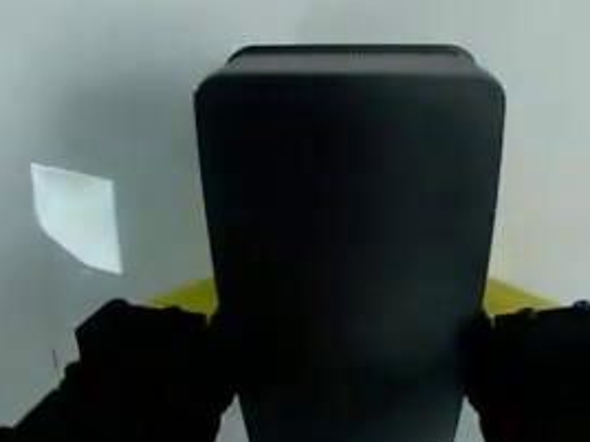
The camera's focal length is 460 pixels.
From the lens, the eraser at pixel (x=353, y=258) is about 8 cm away.
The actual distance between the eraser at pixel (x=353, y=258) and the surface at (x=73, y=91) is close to 9 cm.
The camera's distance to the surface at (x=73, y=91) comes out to 11 cm.
